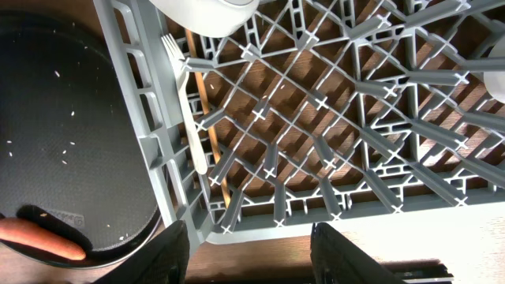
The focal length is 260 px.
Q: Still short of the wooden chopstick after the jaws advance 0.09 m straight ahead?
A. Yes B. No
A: A.
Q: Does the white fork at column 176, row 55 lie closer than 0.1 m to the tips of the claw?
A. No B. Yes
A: A.
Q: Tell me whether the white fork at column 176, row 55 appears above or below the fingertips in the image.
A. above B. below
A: A.
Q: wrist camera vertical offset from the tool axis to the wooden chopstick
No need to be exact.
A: Up by 0.01 m.
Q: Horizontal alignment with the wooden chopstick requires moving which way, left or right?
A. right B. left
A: B.
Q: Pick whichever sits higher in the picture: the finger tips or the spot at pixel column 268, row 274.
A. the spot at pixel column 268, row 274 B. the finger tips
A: B.
